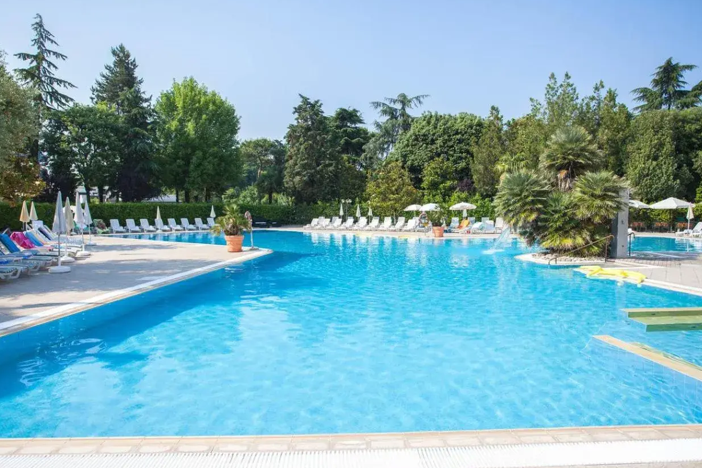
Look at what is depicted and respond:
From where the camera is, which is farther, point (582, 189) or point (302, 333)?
point (582, 189)

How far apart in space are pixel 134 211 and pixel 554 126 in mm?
27735

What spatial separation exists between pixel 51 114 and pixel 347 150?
76.8 ft

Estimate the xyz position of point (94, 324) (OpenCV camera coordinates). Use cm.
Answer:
(-403, 142, 752)

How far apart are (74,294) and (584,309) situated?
943 centimetres

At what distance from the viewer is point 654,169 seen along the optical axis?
3063cm

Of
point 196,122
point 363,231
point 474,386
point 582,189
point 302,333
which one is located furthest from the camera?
point 196,122

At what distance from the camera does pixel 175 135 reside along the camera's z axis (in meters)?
37.4

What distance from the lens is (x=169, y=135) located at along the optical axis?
3755cm

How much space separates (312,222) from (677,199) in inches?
910

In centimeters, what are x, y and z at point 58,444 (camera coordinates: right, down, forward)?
(-203, 147, 332)

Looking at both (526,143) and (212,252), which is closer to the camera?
(212,252)

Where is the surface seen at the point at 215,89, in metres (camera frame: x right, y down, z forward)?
(-11.20, -11.99, 39.62)

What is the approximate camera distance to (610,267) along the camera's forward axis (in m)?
13.4

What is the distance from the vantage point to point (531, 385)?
16.9 feet

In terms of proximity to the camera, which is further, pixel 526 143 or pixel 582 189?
pixel 526 143

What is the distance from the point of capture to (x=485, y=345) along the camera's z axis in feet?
21.7

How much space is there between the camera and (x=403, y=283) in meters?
11.4

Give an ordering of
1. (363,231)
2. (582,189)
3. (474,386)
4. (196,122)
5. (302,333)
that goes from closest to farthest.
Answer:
(474,386) < (302,333) < (582,189) < (363,231) < (196,122)

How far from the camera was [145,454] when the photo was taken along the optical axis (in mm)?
3106

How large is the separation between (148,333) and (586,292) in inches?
341

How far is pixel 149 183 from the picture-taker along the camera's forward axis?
3645 centimetres

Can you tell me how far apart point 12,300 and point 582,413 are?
890 cm
